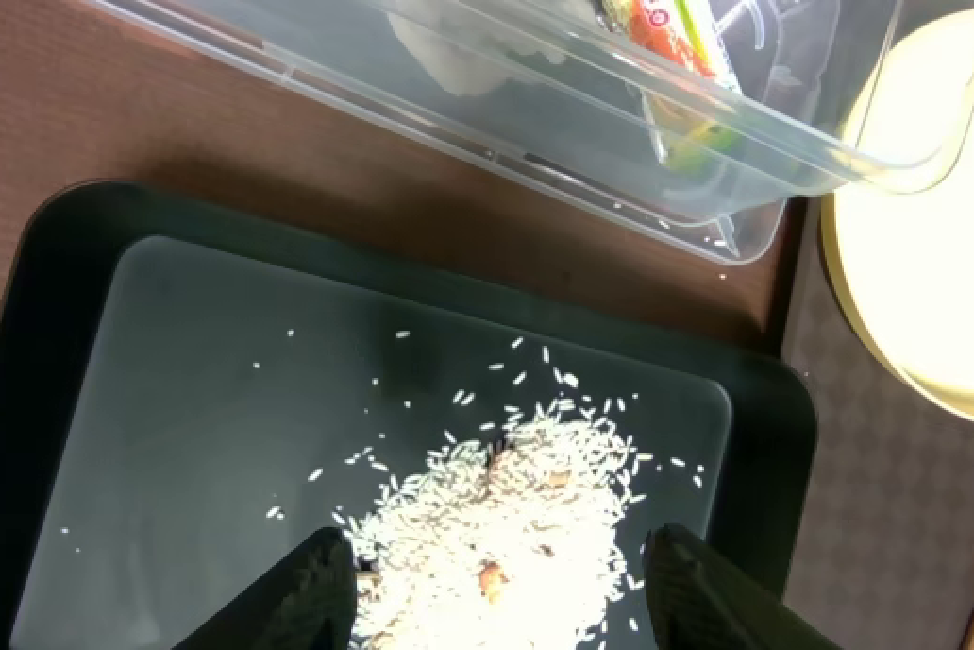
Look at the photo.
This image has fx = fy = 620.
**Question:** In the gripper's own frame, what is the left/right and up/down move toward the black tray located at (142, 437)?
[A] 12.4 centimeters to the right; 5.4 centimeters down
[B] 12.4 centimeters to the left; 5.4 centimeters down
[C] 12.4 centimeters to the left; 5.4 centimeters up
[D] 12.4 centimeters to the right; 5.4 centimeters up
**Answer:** B

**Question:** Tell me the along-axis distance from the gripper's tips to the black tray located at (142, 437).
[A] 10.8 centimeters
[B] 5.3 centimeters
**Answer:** A

